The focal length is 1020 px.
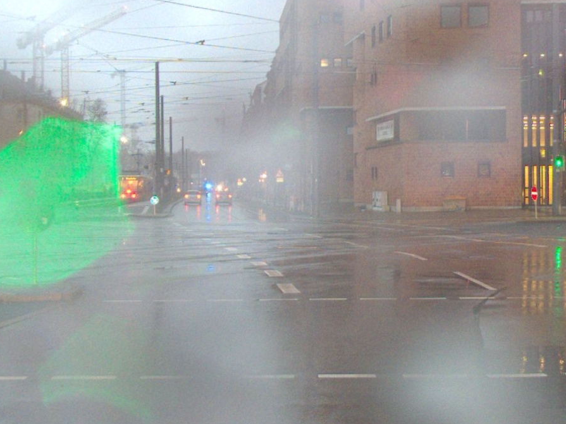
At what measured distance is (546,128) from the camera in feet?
212

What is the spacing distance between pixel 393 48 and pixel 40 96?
59.7 m

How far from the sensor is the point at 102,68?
11.8m

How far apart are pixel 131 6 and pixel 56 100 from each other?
4.28ft

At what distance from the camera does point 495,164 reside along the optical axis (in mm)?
65694

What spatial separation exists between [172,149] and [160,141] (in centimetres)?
79

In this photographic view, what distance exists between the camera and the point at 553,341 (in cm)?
1002

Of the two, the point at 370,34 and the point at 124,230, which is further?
the point at 370,34

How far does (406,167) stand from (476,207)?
525 centimetres

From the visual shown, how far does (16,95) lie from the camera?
11.6m

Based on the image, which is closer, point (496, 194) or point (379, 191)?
point (496, 194)

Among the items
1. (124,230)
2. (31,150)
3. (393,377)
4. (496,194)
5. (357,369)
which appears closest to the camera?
(393,377)

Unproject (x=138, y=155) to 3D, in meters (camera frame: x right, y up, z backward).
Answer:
(-7.98, 3.00, -58.37)

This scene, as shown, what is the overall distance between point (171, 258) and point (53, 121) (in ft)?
156

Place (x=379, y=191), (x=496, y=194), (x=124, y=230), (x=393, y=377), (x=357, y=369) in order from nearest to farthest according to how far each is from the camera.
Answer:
(x=393, y=377)
(x=357, y=369)
(x=124, y=230)
(x=496, y=194)
(x=379, y=191)

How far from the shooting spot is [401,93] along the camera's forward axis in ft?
219

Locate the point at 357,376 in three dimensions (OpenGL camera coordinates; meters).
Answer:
(0.60, -1.27, -8.29)

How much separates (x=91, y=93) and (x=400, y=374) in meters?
5.22

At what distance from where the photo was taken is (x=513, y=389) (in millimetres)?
7481

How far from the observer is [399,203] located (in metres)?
67.2

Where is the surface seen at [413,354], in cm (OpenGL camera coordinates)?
(119, -124, -924)

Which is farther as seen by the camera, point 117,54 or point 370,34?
point 370,34

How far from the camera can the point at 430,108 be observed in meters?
66.2
